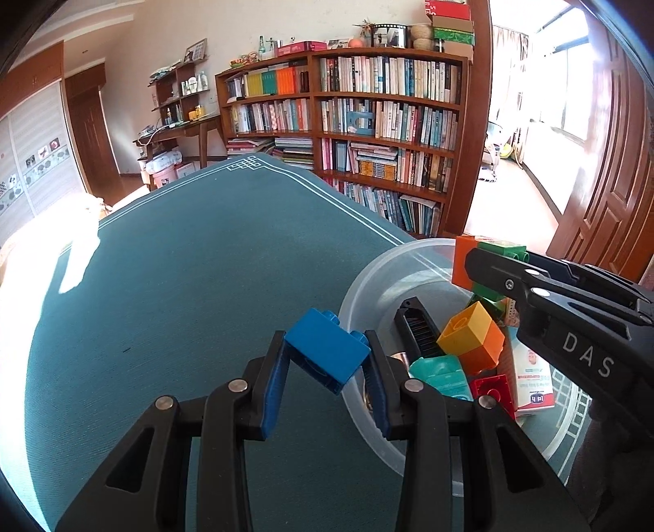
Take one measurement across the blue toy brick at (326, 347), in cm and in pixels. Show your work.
Actual span ≈ 3.0 cm
Edge pixels: (296, 323), (356, 370)
Apparent span = √((356 - 296)² + (370 - 323)²) = 76 px
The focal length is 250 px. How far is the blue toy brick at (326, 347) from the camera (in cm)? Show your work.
Depth = focal length × actual span / apparent span = 250 × 3.0 / 76 = 9.9 cm
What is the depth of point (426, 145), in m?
1.072
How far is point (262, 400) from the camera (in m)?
0.071
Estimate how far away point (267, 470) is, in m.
0.123
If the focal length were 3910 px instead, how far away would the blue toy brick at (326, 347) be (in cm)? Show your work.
Depth = focal length × actual span / apparent span = 3910 × 3.0 / 76 = 154.3 cm
